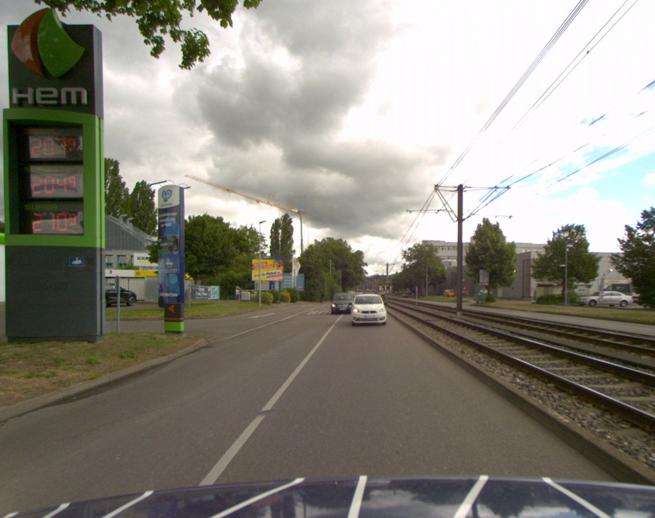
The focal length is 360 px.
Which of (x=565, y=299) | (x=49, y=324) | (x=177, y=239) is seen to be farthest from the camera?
(x=565, y=299)

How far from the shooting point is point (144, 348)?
912 centimetres

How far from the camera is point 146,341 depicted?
10.6 meters

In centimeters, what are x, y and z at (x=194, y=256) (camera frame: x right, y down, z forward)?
(-1102, -6, 3174)

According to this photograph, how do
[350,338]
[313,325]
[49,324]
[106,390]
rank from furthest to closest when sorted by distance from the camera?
[313,325] → [350,338] → [49,324] → [106,390]

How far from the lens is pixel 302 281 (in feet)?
187

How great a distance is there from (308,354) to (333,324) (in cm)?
904

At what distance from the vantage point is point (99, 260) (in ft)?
30.5

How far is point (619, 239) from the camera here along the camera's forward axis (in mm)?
26275

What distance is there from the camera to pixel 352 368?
7.61 metres

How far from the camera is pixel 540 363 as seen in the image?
7.34 metres

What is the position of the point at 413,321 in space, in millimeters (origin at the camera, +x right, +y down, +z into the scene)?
(4523, 3237, 17792)

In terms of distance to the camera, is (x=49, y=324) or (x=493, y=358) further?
(x=49, y=324)

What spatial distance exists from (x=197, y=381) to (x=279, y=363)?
205cm

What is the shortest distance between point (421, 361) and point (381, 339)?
13.2ft

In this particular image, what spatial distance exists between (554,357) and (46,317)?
11.7m

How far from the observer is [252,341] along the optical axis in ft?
42.4

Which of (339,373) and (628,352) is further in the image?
(628,352)

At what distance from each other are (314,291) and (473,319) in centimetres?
3895

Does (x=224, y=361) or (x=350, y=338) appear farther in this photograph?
(x=350, y=338)

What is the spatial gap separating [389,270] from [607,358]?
64.8 meters

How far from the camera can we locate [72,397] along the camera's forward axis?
594cm

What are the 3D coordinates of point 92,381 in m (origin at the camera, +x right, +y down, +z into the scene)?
(-4.17, 2.23, 6.71)
